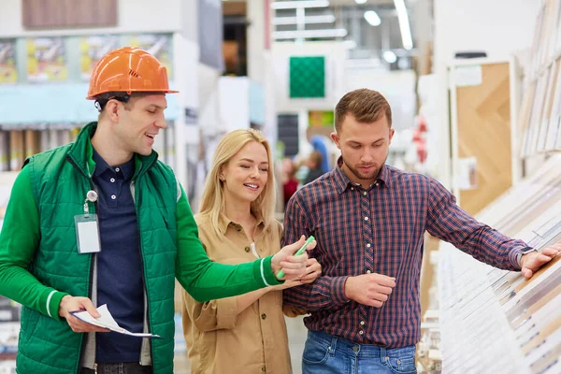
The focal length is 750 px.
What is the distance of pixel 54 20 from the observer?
7.39 m

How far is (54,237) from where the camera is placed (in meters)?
2.29

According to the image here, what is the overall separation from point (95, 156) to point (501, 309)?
51.8 inches

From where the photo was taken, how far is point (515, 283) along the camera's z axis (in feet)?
7.31

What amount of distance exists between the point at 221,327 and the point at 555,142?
1.36m

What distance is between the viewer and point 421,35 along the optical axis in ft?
42.7

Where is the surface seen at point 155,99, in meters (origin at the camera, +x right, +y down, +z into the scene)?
(-0.40, -0.28, 2.39)

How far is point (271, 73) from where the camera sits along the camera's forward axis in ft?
44.6

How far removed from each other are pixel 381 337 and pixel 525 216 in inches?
41.6

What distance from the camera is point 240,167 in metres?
2.76

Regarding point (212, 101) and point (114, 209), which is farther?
point (212, 101)

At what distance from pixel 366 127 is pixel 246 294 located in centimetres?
74

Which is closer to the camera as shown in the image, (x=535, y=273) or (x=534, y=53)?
(x=535, y=273)

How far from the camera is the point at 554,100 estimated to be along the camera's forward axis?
296 cm

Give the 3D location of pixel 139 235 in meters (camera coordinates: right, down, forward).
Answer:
(-0.44, 0.15, 2.36)

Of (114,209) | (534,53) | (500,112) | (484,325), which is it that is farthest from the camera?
(500,112)

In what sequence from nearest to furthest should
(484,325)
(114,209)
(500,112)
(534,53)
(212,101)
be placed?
(484,325) < (114,209) < (534,53) < (500,112) < (212,101)

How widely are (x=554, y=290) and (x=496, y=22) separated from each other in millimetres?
6922

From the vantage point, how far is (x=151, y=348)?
2.37m

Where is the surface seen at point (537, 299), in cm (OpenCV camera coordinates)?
(63, 28, 186)

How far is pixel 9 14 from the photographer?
7.40m

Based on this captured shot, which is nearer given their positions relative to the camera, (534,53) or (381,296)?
(381,296)

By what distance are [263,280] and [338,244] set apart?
0.89 feet
